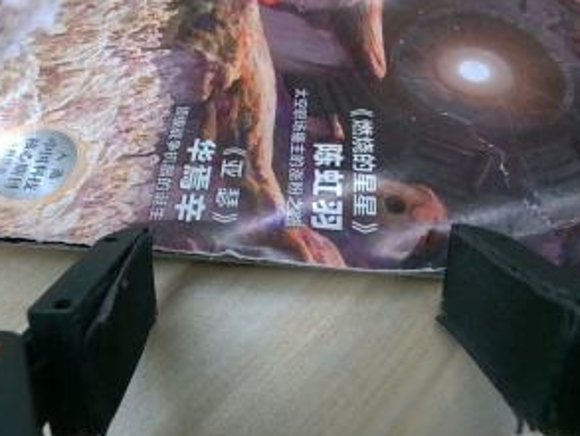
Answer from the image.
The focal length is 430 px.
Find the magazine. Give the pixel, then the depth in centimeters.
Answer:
column 321, row 109, 12.2 cm
